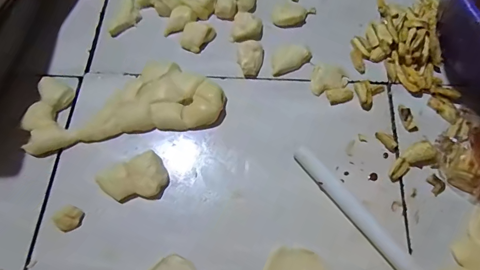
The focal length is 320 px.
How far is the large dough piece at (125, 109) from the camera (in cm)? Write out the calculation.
Opposite edges: (22, 120), (221, 87)
Actual span ≈ 30.8 cm
Apparent span = sqrt((221 - 22)^2 + (120 - 87)^2) = 202 px
Depth = focal length * actual span / apparent span = 320 * 30.8 / 202 = 48.8 cm
